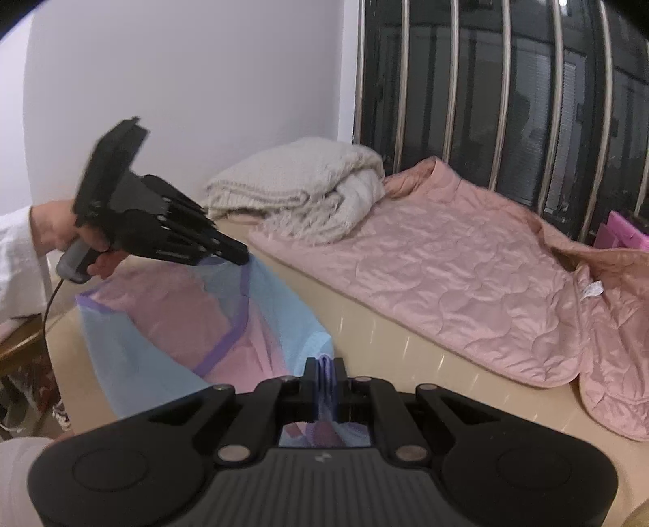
[INFO] distance camera to the point at (350, 254): 409 millimetres
[INFO] the point at (160, 250) depth (from camera): 229 millimetres
[INFO] the grey knitted blanket near (308, 186) range from camera: 448 millimetres
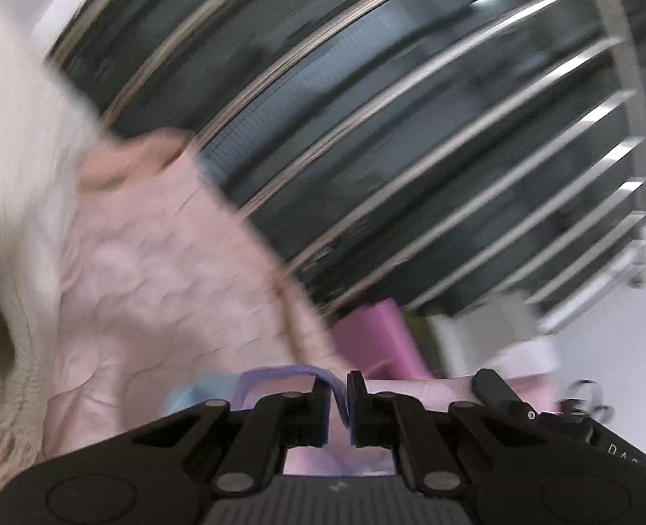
[INFO] distance camera to the point at (331, 484): 57 millimetres
[INFO] the pale pink quilted jacket near (151, 273) depth (from camera): 362 millimetres
[INFO] the point at (583, 323) range from camera: 932 millimetres
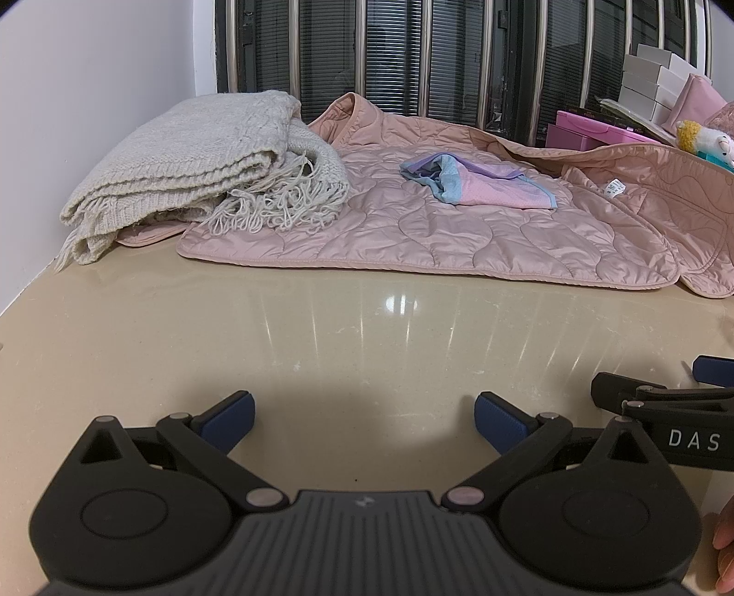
[INFO] distance camera to the pink quilted jacket near (413, 230): 299 millimetres
[INFO] the fringe near (263, 203) depth (from camera): 301 millimetres
[INFO] the point at (231, 418) range from camera: 119 millimetres
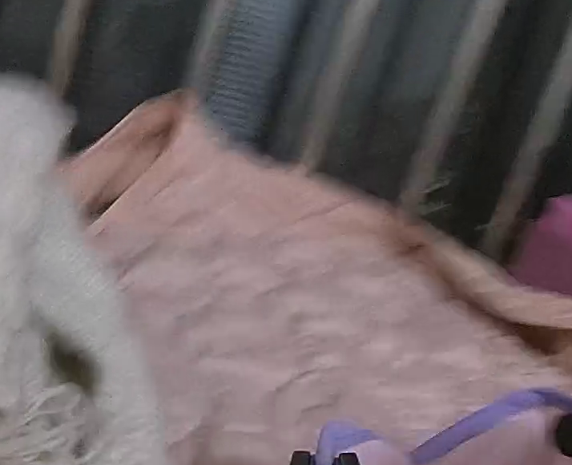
[INFO] distance camera to the point at (475, 175): 728 millimetres
[INFO] the point at (416, 315) depth (from camera): 411 millimetres
[INFO] the point at (14, 188) range from camera: 249 millimetres
